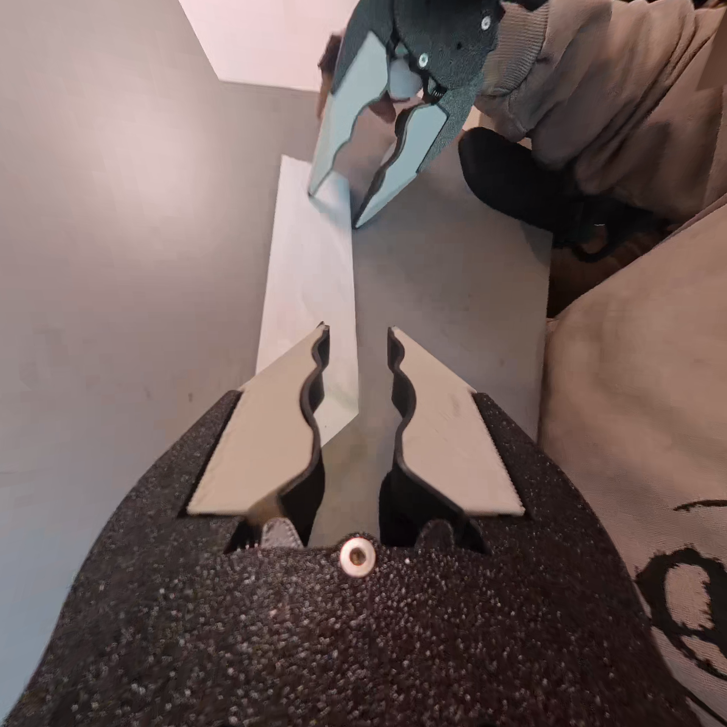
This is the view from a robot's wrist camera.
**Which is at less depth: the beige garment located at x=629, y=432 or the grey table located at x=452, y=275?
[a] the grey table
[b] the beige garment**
b

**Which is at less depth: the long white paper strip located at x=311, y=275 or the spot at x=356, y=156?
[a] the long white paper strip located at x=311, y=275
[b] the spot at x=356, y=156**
a

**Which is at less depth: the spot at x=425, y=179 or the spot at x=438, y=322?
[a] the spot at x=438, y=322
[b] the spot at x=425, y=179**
a

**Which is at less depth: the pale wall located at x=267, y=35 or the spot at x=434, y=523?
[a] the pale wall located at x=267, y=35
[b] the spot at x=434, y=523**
b

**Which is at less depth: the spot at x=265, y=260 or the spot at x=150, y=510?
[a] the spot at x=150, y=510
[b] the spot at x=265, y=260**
a

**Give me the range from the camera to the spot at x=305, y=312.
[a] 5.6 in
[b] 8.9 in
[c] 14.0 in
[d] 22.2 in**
b

